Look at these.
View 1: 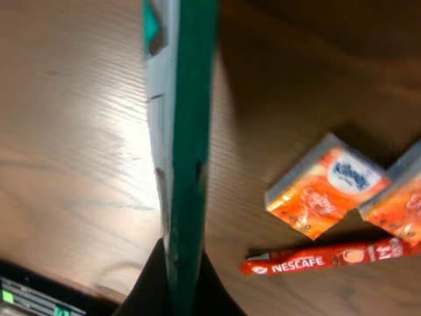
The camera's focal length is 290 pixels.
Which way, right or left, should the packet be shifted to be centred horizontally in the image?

left

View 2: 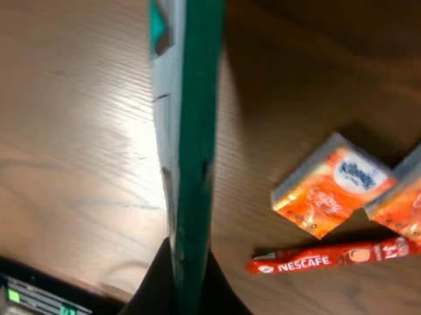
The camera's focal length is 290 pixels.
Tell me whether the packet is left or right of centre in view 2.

right

